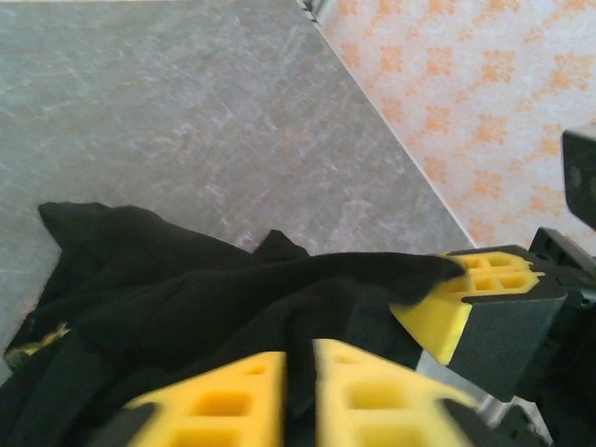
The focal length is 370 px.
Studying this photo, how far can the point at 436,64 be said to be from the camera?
616mm

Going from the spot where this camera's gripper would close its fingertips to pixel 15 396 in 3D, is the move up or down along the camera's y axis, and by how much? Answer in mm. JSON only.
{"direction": "down", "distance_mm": 74}

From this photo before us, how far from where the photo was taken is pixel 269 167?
478 mm

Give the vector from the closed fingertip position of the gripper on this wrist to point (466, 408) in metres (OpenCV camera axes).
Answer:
(0.027, -0.004, -0.033)

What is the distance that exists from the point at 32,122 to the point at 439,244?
54.2cm

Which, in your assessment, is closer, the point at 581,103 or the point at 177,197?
the point at 177,197

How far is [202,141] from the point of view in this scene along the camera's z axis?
1.473 feet

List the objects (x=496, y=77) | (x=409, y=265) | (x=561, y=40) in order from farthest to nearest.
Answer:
1. (x=496, y=77)
2. (x=561, y=40)
3. (x=409, y=265)

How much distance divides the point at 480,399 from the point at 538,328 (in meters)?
0.392

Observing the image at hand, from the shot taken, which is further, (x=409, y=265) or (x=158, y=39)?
(x=158, y=39)

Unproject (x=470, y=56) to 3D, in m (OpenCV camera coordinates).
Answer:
(0.279, -0.265, 0.571)

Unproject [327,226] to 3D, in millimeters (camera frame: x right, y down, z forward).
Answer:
(44, 3, 478)

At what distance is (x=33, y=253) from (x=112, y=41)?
28.8 cm

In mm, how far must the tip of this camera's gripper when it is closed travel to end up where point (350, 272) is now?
101

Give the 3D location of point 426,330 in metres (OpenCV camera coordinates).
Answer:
(0.062, 0.049, 0.169)

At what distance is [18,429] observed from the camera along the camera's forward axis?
216 mm

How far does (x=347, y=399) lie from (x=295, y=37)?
0.659m

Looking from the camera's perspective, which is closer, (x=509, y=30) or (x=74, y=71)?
(x=74, y=71)

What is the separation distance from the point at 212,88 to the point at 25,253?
0.300 meters

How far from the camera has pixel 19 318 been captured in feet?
0.972

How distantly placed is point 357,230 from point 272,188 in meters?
0.130

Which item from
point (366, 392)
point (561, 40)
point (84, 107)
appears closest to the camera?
point (366, 392)

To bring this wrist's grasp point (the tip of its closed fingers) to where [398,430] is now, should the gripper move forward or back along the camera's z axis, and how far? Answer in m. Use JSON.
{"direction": "back", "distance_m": 0.035}

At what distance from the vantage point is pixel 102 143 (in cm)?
39.1

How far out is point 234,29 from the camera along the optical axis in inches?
22.23

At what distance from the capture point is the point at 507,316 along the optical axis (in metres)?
0.151

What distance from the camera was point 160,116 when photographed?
438mm
